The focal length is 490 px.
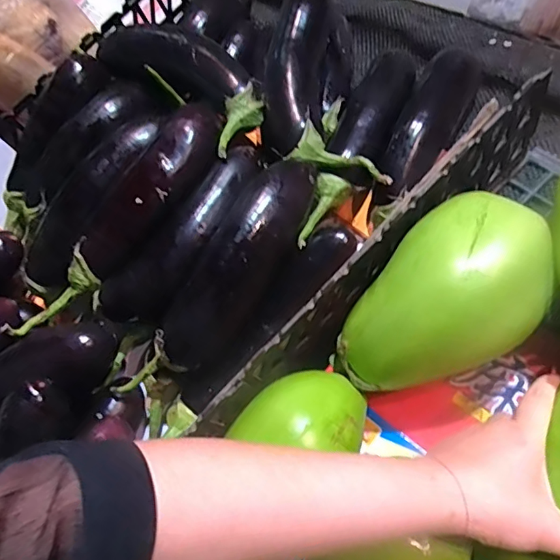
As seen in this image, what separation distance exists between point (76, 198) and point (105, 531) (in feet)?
1.279

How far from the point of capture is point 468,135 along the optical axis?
1.341 ft

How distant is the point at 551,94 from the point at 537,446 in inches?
16.99

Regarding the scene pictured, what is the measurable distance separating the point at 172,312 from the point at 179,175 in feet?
0.480

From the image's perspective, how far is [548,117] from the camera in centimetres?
53.5

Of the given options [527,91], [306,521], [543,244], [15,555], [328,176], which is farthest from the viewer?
[328,176]

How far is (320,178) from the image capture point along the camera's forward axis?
487 millimetres

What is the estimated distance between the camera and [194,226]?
18.15 inches

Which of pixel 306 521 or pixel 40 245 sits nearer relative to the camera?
pixel 306 521

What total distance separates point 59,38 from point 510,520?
77.3cm

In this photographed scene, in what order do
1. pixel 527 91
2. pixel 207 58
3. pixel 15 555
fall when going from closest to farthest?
pixel 15 555 → pixel 527 91 → pixel 207 58

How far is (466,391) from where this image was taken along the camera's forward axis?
0.431 meters

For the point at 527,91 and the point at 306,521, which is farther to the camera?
the point at 527,91

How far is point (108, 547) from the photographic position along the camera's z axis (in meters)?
0.208

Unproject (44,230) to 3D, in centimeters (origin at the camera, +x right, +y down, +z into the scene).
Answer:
(-25.5, -5.4, 52.7)

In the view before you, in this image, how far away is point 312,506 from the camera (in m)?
0.247

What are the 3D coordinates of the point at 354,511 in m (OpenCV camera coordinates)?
(0.038, 0.119, 0.251)

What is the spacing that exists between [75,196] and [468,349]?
16.26 inches

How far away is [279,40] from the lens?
1.742ft

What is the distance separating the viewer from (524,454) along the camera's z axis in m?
0.307

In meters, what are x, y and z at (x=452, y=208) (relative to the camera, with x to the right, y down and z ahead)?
(0.137, -0.057, 0.386)

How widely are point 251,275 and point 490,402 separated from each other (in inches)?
9.19
